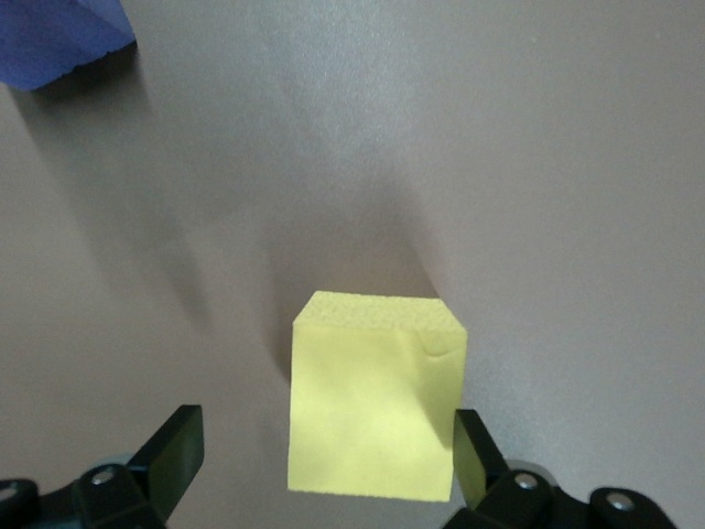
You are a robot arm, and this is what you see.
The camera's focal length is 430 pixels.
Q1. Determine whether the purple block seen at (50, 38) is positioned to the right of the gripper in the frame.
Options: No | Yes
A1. No

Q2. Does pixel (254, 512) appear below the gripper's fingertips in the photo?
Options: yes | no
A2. yes

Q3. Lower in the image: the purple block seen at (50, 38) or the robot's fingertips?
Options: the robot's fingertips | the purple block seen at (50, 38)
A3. the robot's fingertips

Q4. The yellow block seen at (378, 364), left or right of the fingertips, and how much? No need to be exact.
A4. right: 2 cm

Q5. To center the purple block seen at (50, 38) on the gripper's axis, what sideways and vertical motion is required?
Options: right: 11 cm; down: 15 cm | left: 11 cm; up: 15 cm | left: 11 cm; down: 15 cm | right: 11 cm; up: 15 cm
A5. left: 11 cm; up: 15 cm

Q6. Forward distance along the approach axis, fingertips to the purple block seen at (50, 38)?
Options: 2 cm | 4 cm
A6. 2 cm

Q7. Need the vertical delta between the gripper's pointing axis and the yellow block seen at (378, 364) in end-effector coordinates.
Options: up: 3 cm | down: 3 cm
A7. up: 3 cm

